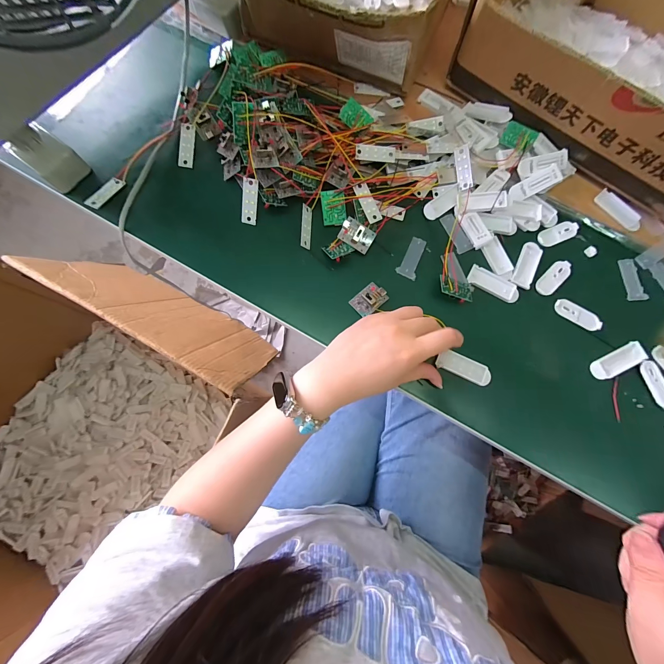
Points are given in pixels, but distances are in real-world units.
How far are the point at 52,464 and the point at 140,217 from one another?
2.562 feet

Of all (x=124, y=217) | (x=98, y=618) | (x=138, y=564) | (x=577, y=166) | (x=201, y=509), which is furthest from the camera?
(x=577, y=166)

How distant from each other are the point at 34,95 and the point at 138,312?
0.360m

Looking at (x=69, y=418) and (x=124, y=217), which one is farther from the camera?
(x=69, y=418)

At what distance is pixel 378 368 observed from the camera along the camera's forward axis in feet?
0.839

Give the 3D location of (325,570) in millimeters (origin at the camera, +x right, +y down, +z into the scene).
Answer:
(-5, 197, 245)

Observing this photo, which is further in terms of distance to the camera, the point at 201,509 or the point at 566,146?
the point at 566,146

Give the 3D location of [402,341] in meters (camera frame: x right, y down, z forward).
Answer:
(0.060, 0.008, 0.255)

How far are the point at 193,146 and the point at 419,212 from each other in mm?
271

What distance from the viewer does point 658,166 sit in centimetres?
30.1

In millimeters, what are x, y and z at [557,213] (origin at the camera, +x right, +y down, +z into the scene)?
(260, -136, 343)

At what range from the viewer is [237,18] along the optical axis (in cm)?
35.6

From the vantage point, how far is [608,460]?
306 millimetres

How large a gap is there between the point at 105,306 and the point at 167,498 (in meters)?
0.410

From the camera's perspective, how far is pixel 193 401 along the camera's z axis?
33.37 inches

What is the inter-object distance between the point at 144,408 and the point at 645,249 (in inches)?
41.62

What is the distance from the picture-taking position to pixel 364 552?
0.309 meters

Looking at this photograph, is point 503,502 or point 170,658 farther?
point 503,502

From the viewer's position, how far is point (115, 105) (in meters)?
0.359

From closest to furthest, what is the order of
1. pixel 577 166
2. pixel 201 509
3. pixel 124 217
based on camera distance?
pixel 201 509 < pixel 124 217 < pixel 577 166

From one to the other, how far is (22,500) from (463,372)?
39.26 inches

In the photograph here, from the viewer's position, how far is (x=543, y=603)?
0.633m

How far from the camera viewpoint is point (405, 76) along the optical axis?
0.345 m
